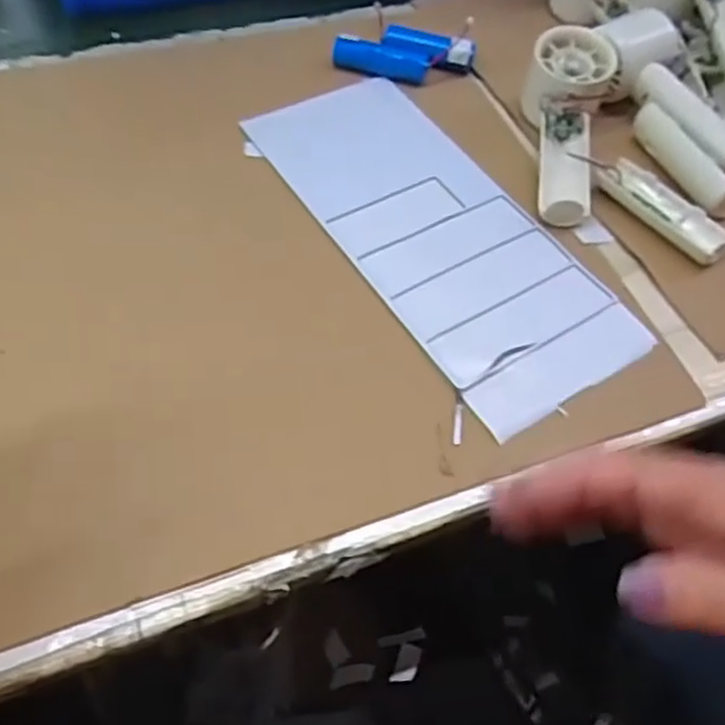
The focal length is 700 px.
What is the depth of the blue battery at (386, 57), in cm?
54.1
